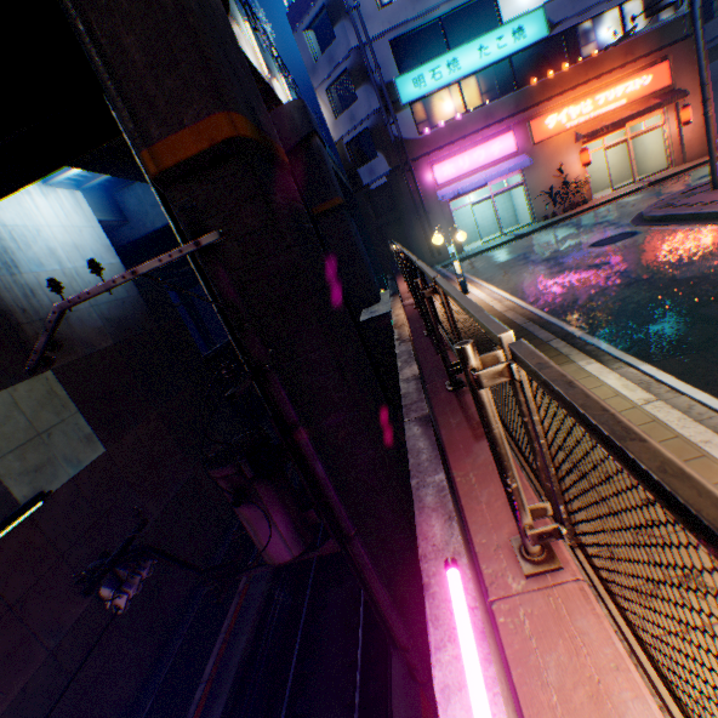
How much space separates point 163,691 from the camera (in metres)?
10.7

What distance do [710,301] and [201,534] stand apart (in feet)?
56.5

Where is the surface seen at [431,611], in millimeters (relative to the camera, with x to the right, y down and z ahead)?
(546, 1911, 2898)

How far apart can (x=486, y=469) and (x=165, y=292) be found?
2411 centimetres

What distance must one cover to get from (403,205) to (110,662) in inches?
900

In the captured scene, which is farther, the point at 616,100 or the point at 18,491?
the point at 616,100

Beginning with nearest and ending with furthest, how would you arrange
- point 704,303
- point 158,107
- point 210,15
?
1. point 158,107
2. point 210,15
3. point 704,303

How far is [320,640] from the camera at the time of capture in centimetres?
1162

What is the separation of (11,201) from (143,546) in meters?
13.4

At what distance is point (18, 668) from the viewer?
28.5ft

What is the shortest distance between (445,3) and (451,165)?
7280mm

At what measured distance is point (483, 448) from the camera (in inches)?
126

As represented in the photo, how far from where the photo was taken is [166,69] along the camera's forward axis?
5047 millimetres

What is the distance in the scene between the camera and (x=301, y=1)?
829 inches

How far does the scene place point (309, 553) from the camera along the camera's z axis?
5532mm

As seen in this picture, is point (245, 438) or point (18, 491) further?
point (18, 491)

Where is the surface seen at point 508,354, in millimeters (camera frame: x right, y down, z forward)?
(722, -19, 1860)

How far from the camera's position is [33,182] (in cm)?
782

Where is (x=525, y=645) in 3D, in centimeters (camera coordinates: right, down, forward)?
(76, 130, 173)

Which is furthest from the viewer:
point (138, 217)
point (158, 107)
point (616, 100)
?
point (616, 100)

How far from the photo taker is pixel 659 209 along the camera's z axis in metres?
13.4

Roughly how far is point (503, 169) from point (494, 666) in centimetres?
2326

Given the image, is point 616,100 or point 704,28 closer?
point 616,100
